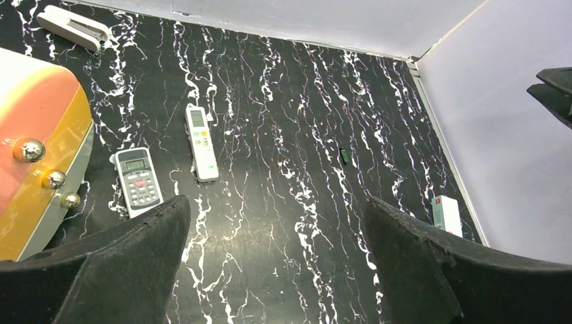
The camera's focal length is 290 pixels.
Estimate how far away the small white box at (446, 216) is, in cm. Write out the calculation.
True size: about 6.4 cm
Endpoints: (434, 218), (459, 215)
Size in pixels = sqrt((459 - 434)^2 + (218 - 215)^2) = 25 px
Distance from the camera = focal length * true size / size in pixels = 290 * 6.4 / 25 = 74.2 cm
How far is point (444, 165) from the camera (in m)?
0.832
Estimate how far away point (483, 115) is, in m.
0.825
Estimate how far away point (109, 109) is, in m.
0.518
